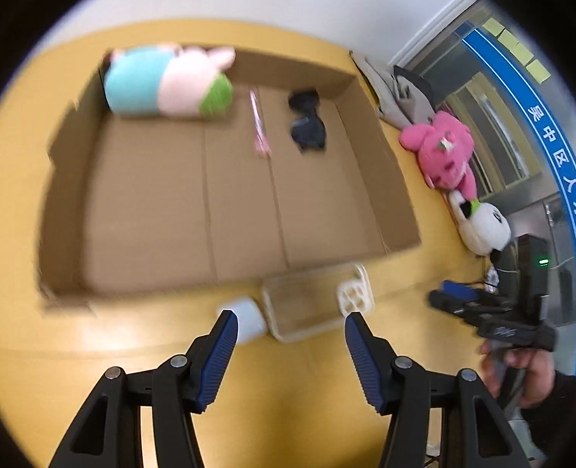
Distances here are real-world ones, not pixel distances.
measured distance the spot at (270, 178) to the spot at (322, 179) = 88 mm
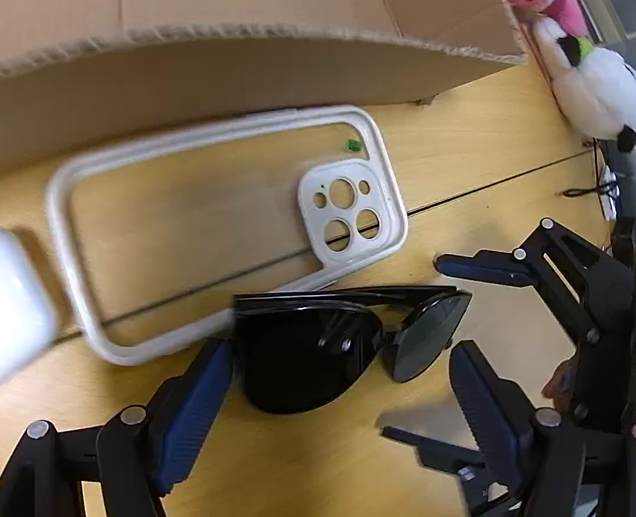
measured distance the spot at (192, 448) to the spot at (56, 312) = 83 mm
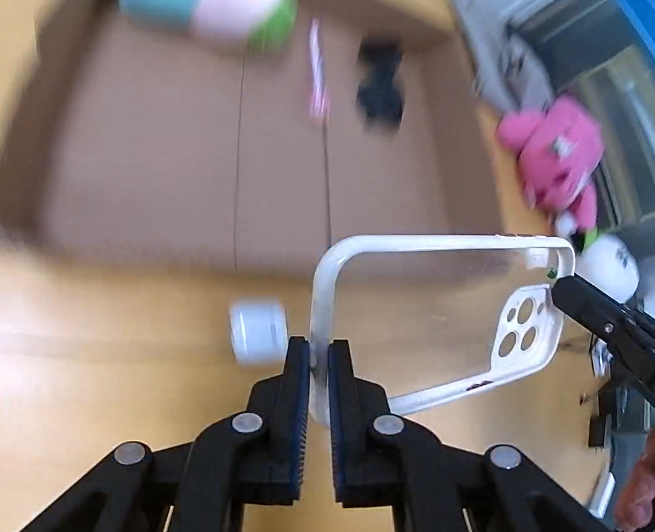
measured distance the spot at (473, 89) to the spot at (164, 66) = 381 mm
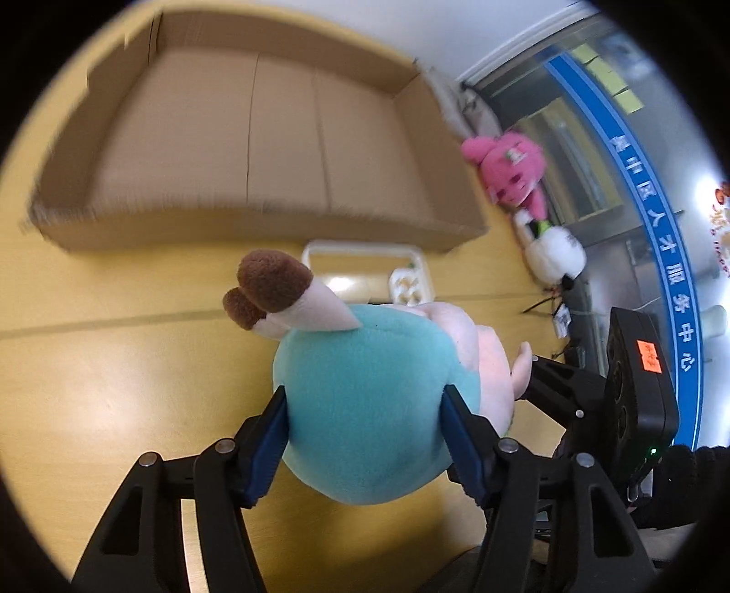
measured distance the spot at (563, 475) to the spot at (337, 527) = 257 mm
